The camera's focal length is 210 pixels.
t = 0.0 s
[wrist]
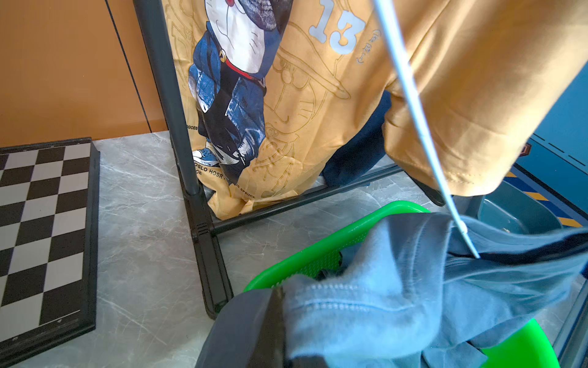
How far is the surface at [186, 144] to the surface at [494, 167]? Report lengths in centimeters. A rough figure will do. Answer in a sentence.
The Euclidean distance from the surface at [186, 144] to the surface at [494, 167] measures 33 cm.

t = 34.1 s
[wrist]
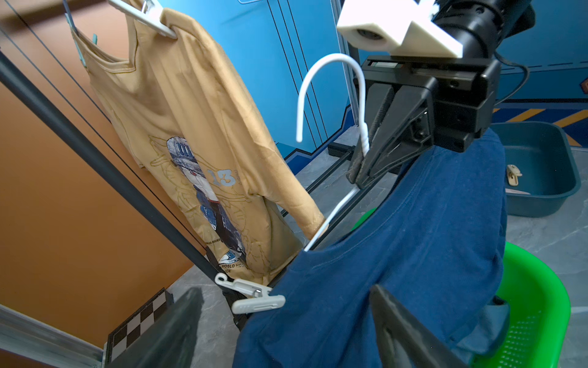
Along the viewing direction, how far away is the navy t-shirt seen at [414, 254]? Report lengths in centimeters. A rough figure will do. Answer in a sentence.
From the lens, the navy t-shirt seen at [414, 254] is about 22 cm away.

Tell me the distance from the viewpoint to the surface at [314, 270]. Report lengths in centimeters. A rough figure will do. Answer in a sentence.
The surface at [314, 270] has a depth from the camera of 20 cm.

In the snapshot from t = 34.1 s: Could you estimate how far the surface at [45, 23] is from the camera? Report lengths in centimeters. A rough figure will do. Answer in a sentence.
Relative to the camera, the surface at [45, 23] sits at a depth of 38 cm.

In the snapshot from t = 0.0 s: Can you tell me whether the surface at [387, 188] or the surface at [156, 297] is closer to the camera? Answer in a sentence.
Looking at the surface at [387, 188] and the surface at [156, 297], what sits nearer the lens is the surface at [156, 297].

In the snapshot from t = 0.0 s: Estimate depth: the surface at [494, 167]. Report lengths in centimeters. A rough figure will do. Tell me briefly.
The depth of the surface at [494, 167] is 16 cm.

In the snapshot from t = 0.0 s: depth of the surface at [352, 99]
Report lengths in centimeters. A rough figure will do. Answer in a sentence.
Measured from the camera, the surface at [352, 99] is 21 cm away.

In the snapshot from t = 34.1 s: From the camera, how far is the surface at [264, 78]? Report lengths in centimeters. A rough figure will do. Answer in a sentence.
The range from the camera to the surface at [264, 78] is 67 cm.

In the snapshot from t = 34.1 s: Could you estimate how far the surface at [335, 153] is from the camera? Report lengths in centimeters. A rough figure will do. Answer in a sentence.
From the look of it, the surface at [335, 153] is 80 cm from the camera.

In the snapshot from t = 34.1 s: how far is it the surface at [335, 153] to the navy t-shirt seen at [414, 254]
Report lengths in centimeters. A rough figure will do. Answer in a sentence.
The straight-line distance between the surface at [335, 153] and the navy t-shirt seen at [414, 254] is 61 cm.

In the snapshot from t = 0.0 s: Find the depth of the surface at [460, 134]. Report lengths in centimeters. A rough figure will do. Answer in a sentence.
The surface at [460, 134] has a depth from the camera of 16 cm.

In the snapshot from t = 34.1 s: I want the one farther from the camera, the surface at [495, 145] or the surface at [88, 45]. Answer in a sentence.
From the camera's viewpoint, the farther of the surface at [495, 145] and the surface at [88, 45] is the surface at [88, 45].

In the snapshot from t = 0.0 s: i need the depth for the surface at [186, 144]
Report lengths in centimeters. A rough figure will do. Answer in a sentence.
The estimated depth of the surface at [186, 144] from the camera is 29 cm.

